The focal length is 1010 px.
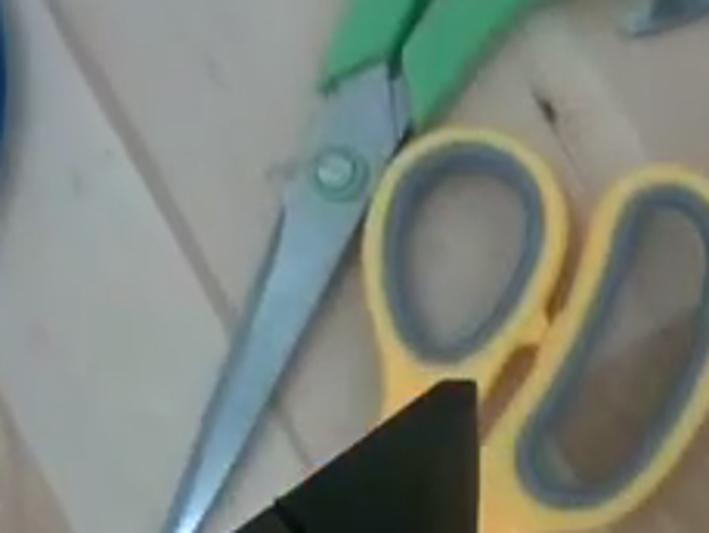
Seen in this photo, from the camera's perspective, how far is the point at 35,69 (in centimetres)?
22.9

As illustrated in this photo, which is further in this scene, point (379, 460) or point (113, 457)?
point (113, 457)

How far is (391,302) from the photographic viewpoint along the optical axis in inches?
7.92

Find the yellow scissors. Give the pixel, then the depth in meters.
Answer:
(552, 348), 0.191 meters

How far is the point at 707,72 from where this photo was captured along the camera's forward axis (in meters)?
0.201

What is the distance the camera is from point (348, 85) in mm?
214

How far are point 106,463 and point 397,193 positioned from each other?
0.078 meters

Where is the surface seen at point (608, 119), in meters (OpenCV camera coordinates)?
(0.053, -0.031, 0.203)

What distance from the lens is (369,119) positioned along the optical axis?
0.696 feet

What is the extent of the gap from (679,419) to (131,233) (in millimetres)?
117

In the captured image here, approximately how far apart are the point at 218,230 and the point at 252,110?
26 mm

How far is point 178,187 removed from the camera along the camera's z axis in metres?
0.219

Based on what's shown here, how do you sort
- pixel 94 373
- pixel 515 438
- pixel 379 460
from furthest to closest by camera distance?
1. pixel 94 373
2. pixel 515 438
3. pixel 379 460

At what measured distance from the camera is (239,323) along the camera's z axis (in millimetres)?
211

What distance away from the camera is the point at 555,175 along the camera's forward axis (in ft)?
0.666

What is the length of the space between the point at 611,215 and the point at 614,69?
34 millimetres

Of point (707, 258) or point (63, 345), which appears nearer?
point (707, 258)

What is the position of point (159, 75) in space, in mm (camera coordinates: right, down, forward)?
(-40, -40, 224)
